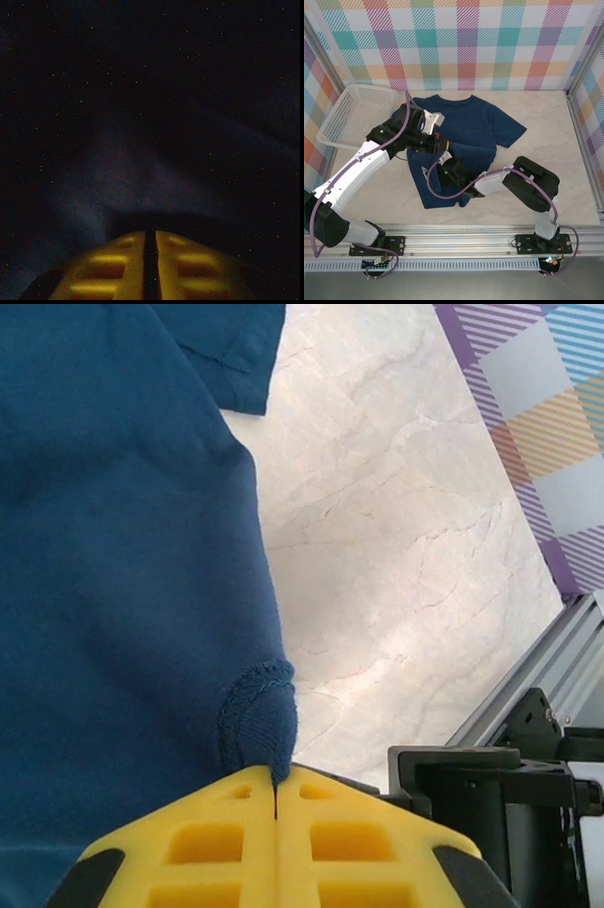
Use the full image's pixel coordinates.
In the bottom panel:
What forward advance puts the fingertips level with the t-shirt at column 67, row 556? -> Roughly 189 mm
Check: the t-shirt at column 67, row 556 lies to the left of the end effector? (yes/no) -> Yes
